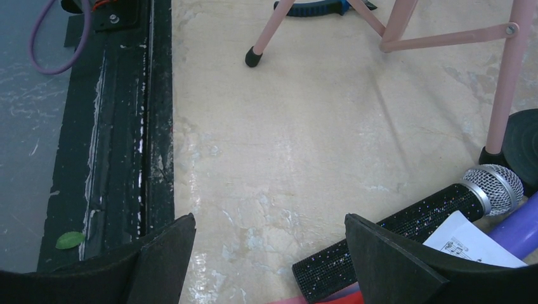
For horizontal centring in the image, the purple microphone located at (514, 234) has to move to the left.
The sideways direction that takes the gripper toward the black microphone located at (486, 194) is right.
